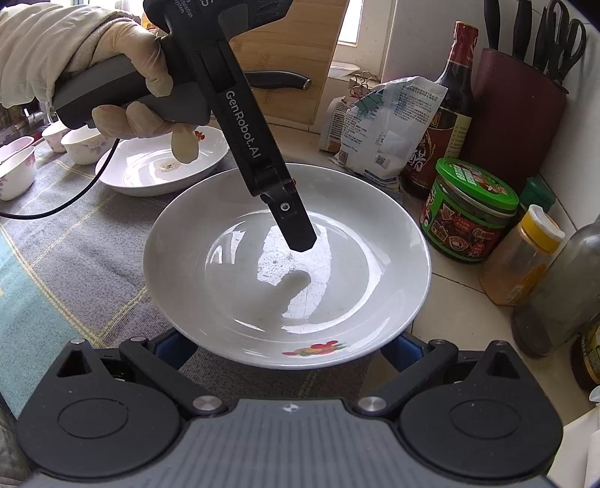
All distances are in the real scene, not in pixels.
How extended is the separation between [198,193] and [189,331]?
9.9cm

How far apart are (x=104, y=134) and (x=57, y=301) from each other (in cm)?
15.0

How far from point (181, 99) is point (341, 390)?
20.5 cm

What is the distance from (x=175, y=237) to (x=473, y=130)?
1.101ft

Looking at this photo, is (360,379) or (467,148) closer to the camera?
(360,379)

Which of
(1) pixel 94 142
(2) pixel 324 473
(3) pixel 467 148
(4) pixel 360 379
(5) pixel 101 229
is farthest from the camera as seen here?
(1) pixel 94 142

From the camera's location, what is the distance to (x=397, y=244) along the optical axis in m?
0.158

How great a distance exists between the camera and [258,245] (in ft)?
0.563

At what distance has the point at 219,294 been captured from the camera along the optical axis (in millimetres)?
146

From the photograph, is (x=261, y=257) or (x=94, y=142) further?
(x=94, y=142)

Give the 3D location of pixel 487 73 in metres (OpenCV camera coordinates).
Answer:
(0.230, -0.216, 0.211)

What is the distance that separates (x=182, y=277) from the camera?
0.138m

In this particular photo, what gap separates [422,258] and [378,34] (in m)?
0.471

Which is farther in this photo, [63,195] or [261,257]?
[63,195]

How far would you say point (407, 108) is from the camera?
271 millimetres

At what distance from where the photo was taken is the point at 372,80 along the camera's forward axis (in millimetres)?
438

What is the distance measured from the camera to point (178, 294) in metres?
0.125

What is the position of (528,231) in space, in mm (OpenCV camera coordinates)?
(209, -23, 180)

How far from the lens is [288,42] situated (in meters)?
0.309

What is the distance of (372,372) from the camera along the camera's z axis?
6.73 inches

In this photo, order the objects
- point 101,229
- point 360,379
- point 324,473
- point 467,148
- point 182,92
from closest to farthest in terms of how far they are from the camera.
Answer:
point 324,473
point 182,92
point 360,379
point 101,229
point 467,148

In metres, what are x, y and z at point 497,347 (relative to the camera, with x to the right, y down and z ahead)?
(0.067, 0.029, 0.069)

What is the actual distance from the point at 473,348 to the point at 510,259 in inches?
3.62
